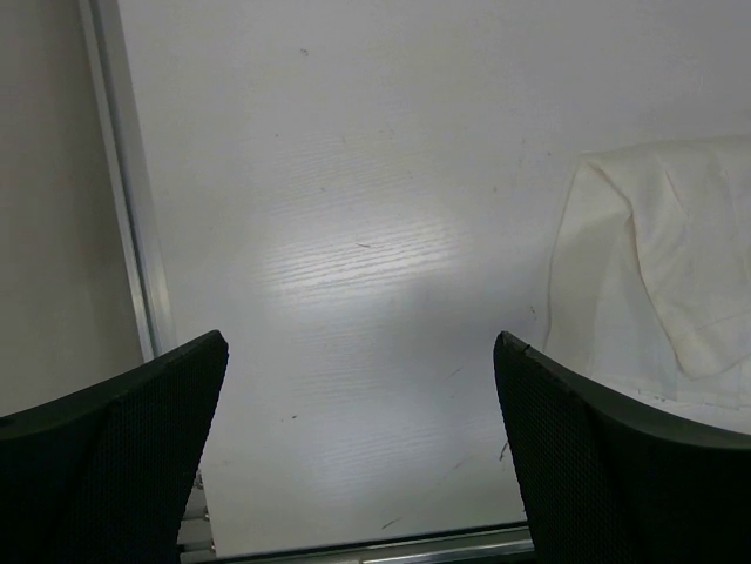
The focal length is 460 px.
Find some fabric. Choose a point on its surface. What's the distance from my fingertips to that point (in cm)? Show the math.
Where the fingertips would meet: at (356, 338), depth ≈ 14.9 cm
Fabric: at (650, 281), depth ≈ 36.0 cm
Ahead = object depth − fingertip depth = 36.0 − 14.9 = 21.1 cm
Right of the fingertips ≈ 22.3 cm
Down from the fingertips ≈ -2.1 cm
Straight-line distance = √(ahead² + right² + down²) = √(21.1² + 22.3² + (-2.1)²) = 30.8 cm
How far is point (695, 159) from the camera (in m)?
0.356
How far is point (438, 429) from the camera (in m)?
0.379
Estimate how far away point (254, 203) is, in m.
0.390
